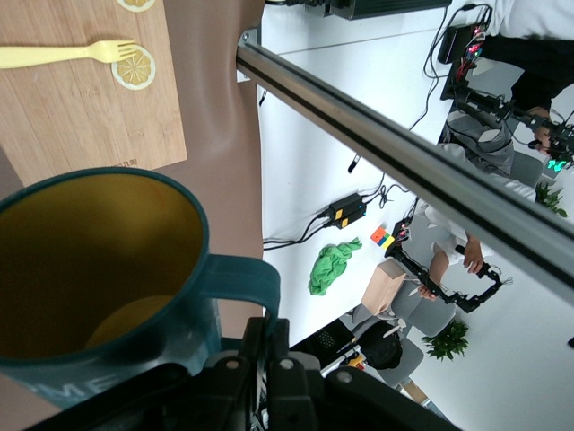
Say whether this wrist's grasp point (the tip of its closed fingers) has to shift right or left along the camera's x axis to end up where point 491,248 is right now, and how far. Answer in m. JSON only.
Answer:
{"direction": "right", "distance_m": 0.182}

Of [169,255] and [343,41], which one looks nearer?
[169,255]

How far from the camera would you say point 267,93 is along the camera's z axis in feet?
2.145

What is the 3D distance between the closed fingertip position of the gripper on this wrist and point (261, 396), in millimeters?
20

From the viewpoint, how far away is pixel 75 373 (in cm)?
10.6

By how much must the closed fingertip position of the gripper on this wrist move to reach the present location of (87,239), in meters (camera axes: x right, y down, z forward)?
(-0.090, -0.052, 0.007)

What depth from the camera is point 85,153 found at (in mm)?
504

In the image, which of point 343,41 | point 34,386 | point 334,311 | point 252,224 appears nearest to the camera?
point 34,386

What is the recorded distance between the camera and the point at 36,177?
0.486 m

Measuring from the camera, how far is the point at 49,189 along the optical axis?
0.150 metres

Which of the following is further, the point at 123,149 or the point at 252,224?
the point at 252,224

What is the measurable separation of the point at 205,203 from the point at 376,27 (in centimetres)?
50.8

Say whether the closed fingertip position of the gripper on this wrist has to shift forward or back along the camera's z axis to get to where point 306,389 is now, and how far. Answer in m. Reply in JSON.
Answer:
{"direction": "back", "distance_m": 0.060}

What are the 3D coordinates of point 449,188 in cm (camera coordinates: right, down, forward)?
(14.3, -2.8, 31.0)

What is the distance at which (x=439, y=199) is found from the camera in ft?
1.062

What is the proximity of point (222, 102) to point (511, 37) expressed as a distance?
1.149 m

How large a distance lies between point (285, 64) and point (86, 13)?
0.830 ft

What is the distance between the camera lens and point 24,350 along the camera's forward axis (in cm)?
14.2

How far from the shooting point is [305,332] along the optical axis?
4.876 feet

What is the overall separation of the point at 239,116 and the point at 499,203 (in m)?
0.468

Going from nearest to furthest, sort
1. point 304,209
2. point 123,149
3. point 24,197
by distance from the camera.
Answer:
point 24,197, point 123,149, point 304,209

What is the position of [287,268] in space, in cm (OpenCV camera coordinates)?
(-0.7, 14.9, 107.1)

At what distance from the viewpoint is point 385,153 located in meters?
0.362

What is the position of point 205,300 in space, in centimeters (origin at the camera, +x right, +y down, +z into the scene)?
(-3.3, 3.2, 13.8)

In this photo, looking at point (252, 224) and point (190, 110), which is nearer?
point (190, 110)

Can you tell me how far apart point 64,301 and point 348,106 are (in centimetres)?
34.2

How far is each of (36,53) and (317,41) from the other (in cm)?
45.4
